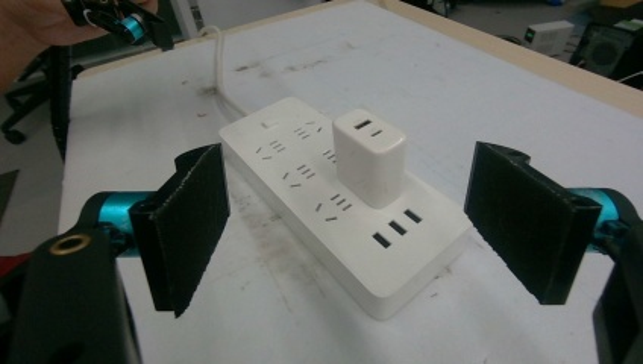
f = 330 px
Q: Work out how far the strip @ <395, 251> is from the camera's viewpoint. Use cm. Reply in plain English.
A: Relative to the camera, the strip @ <395, 251> sits at a depth of 19.5 cm.
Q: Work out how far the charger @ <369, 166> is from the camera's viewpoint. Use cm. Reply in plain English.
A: Relative to the camera, the charger @ <369, 166> sits at a depth of 20.0 cm.
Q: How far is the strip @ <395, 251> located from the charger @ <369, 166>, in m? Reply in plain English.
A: The strip @ <395, 251> and the charger @ <369, 166> sit about 0.053 m from each other.
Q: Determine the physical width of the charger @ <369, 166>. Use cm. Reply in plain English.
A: To grasp the charger @ <369, 166>, the gripper must open about 4.5 cm.
